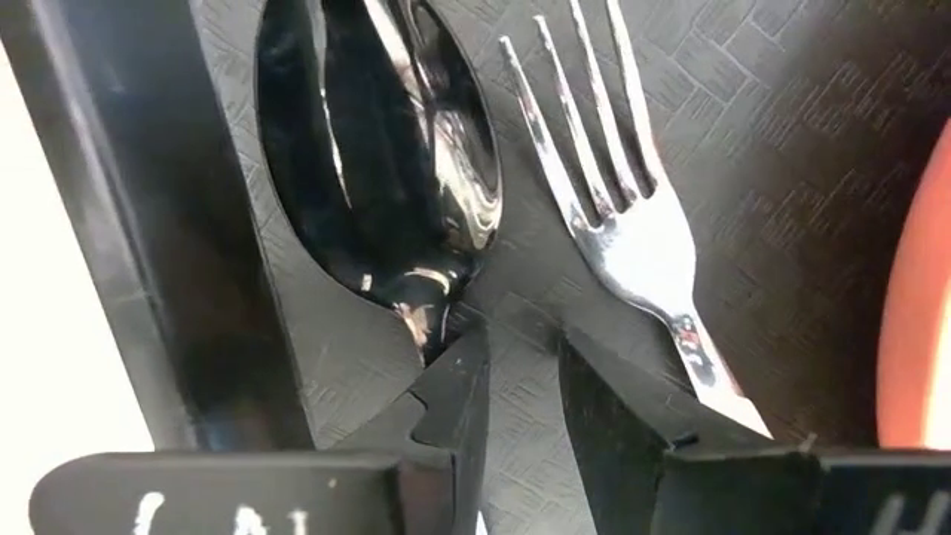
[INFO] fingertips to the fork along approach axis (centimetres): 0.6
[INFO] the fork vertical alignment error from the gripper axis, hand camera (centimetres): up: 2.6
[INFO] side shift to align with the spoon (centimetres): left: 2.8
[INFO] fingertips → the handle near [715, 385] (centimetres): 4.8
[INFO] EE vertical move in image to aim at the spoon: up
